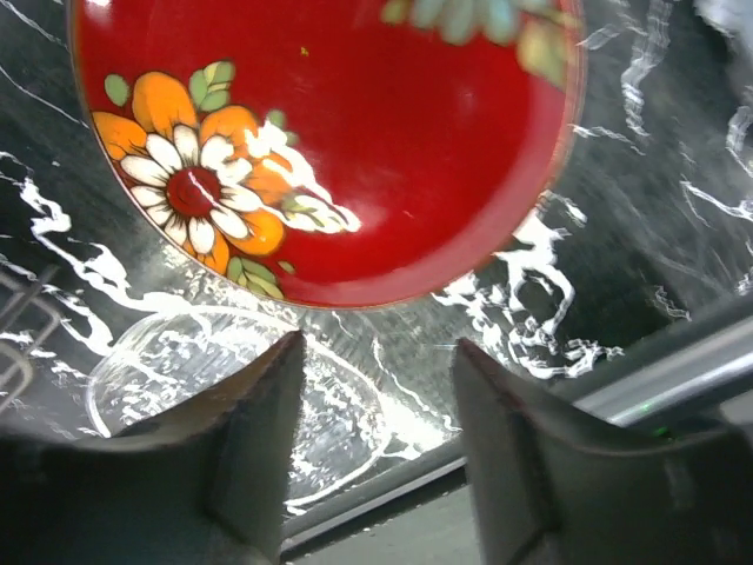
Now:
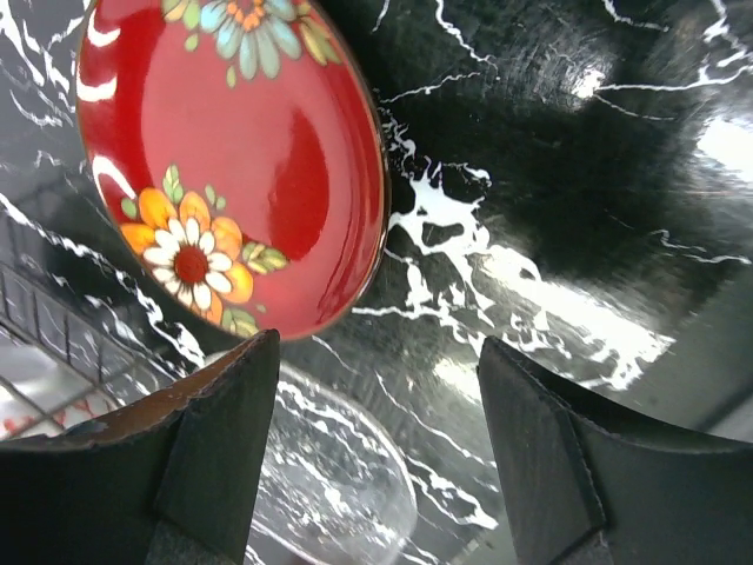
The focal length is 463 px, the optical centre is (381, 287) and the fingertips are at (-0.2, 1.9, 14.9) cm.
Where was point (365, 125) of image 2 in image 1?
[547, 156]
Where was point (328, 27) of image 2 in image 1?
[579, 56]
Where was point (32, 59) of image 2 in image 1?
out of view
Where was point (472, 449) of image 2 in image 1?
[433, 406]
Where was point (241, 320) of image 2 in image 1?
[256, 276]
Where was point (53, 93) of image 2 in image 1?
out of view
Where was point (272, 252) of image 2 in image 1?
[331, 213]
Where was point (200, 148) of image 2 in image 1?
[290, 65]
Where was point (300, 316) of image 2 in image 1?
[344, 288]
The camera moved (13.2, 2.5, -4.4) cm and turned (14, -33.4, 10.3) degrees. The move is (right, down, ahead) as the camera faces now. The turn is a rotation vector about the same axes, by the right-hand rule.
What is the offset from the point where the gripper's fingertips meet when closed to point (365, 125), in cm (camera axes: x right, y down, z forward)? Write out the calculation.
In image 1: (547, 156)
Lens distortion: small
With the camera's turn undone = (547, 156) rotated by (-14, 33.4, -10.3) degrees = (930, 169)
Shift in x = 930 − 365 = 565 px
Pixels from centre = 930 − 381 = 549 px
Depth = (focal length × move right − pixels from centre × move ahead) / shift = (463 × 13.2 − 549 × (-4.4)) / 565 = (6111.6 − (-2415.6)) / 565 = 8527.2 / 565 = 15.1 cm
Right of the camera = (x − centre x) × depth / focal length = (365 − 381) × 15.1 / 463 = -0.5 cm
Down from the camera = (y − centre y) × depth / focal length = (125 − 287) × 15.1 / 463 = -5.3 cm
From the fingertips = (right, down, depth) − fingertips = (-0.5, -5.3, 15.1) − (-0.2, 1.9, 14.9) = (-0.3, -7.2, 0.2) cm
Between the fingers? no
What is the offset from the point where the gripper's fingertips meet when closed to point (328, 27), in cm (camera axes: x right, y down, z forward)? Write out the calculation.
In image 1: (579, 56)
Lens distortion: small
With the camera's turn undone = (579, 56) rotated by (-14, 33.4, -10.3) degrees = (935, 30)
Shift in x = 935 − 328 = 607 px
Pixels from centre = 935 − 381 = 554 px
Depth = (focal length × move right − pixels from centre × move ahead) / shift = (463 × 13.2 − 554 × (-4.4)) / 607 = (6111.6 − (-2437.6)) / 607 = 8549.2 / 607 = 14.1 cm
Right of the camera = (x − centre x) × depth / focal length = (328 − 381) × 14.1 / 463 = -1.6 cm
Down from the camera = (y − centre y) × depth / focal length = (27 − 287) × 14.1 / 463 = -7.9 cm
From the fingertips = (right, down, depth) − fingertips = (-1.6, -7.9, 14.1) − (-0.2, 1.9, 14.9) = (-1.4, -9.8, -0.8) cm
Between the fingers? no
